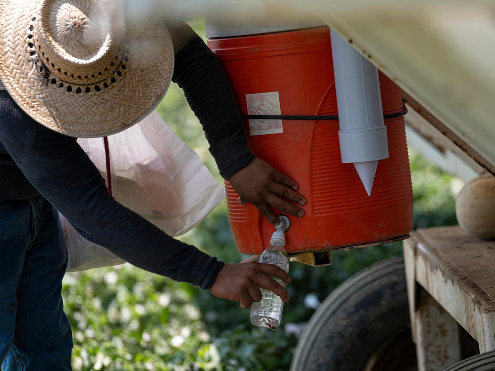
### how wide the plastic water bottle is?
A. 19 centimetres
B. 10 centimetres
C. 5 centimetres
C.

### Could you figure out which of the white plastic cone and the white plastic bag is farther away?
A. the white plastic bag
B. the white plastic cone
A.

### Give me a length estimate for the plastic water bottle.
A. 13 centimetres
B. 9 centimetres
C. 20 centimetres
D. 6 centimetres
C.

